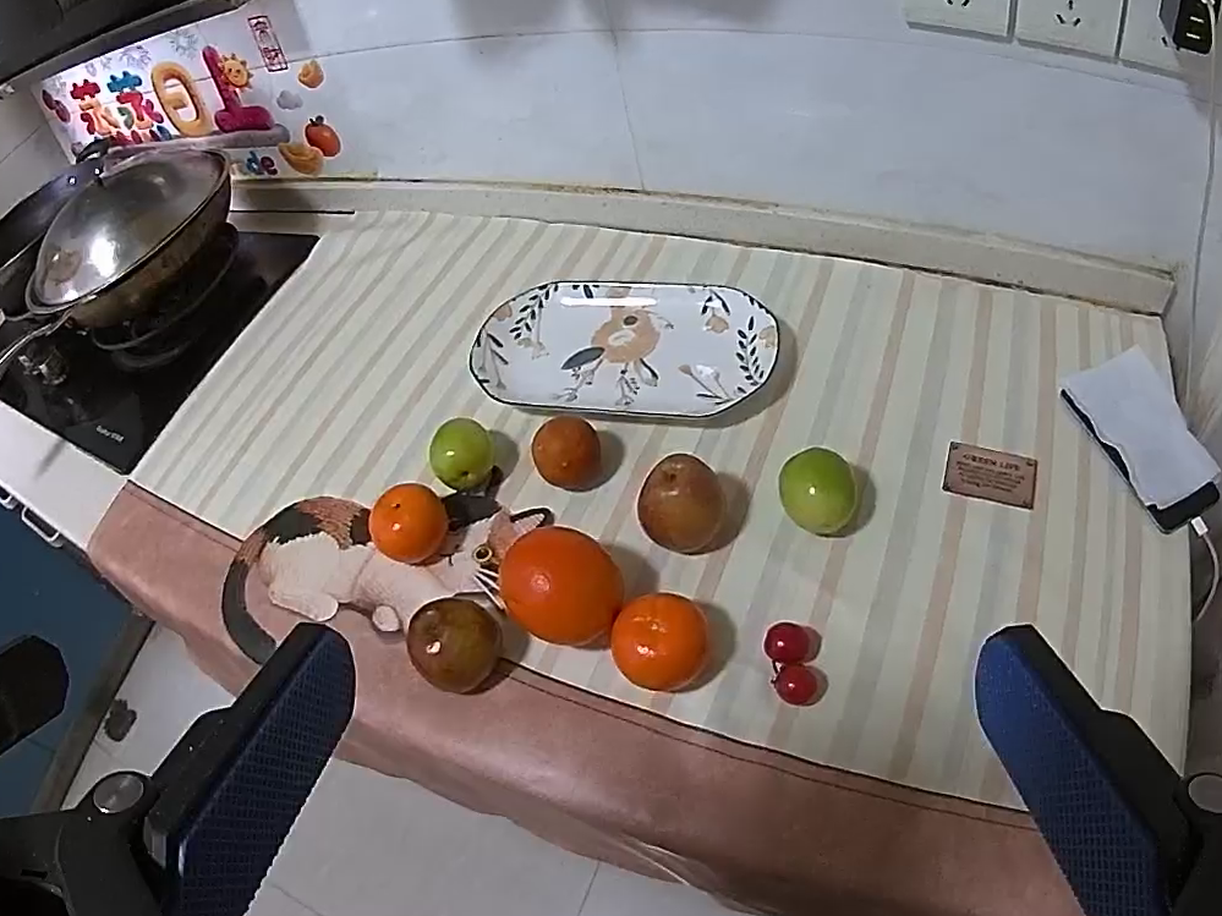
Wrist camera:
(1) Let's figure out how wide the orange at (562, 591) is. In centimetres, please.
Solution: 8.3 cm
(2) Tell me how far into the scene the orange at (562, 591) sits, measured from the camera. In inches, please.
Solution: 18.6 in
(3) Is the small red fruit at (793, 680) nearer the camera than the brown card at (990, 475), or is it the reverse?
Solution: the small red fruit
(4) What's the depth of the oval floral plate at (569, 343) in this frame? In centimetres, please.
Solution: 69.3 cm
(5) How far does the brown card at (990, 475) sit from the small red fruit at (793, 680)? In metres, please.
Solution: 0.230 m
